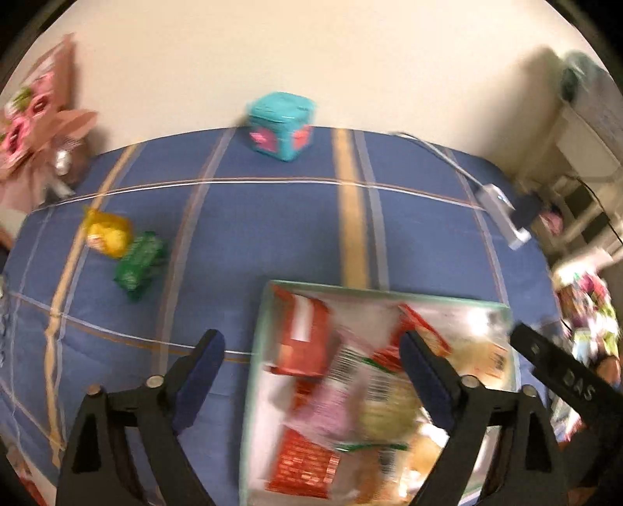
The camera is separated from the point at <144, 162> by 32.9 cm.
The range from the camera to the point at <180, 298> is 23.4 cm.
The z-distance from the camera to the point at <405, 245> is 28.2 cm.
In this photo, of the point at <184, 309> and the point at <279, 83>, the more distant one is the point at <279, 83>.
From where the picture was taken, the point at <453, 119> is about 34.6 cm away.
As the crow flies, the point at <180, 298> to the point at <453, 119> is 55.1 cm.
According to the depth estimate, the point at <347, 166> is 33.7 cm from the camera.
